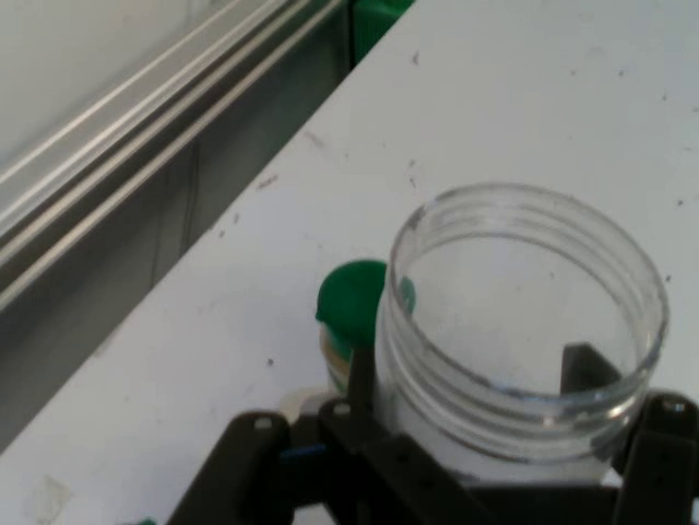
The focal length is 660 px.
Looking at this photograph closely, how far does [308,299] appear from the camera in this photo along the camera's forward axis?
0.376m

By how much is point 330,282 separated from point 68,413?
17.0 cm

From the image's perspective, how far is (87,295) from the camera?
625 mm

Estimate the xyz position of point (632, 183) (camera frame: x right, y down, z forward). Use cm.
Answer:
(18.1, -5.1, 42.6)

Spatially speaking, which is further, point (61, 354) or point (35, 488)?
point (61, 354)

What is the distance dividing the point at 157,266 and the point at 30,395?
18.1cm

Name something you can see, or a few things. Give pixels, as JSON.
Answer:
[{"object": "clear jar", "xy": [524, 328]}]

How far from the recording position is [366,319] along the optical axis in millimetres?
240

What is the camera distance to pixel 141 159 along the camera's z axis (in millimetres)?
529

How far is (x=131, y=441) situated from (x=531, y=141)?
318mm

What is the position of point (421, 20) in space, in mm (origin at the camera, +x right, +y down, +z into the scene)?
(62, -210, 576)

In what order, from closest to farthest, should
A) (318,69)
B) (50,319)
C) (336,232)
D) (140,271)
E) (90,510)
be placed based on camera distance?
(90,510) < (336,232) < (50,319) < (140,271) < (318,69)

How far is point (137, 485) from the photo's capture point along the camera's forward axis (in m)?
0.307

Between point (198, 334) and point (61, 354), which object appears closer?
point (198, 334)

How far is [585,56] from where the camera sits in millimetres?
526

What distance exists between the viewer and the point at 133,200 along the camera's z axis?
63.3 centimetres

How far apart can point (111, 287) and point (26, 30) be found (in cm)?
25.7

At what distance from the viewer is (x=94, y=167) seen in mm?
490
